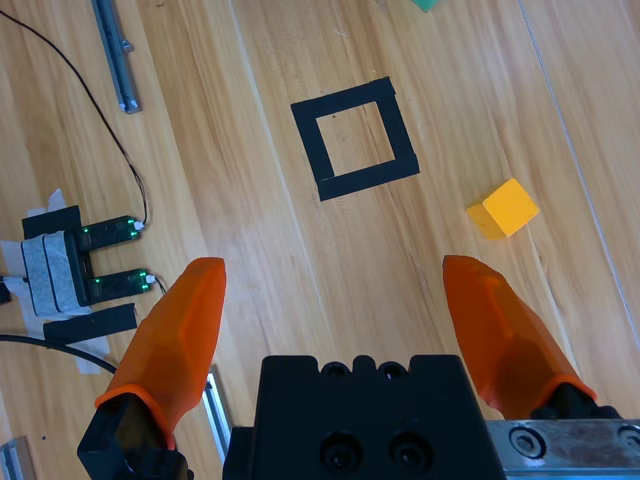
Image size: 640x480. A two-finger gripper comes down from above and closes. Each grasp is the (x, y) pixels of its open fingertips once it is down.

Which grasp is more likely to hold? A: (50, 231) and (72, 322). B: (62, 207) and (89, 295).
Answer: A

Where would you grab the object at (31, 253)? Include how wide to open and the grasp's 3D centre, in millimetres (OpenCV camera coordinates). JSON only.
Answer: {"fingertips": [[73, 225], [95, 316]], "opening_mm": 90, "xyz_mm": [-226, 22, 373]}

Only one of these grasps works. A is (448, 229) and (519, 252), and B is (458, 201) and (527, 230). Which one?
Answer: B

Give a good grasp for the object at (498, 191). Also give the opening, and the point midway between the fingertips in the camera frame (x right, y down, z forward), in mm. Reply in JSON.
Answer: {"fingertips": [[460, 235], [531, 189]], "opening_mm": 83, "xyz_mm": [169, -35, 375]}

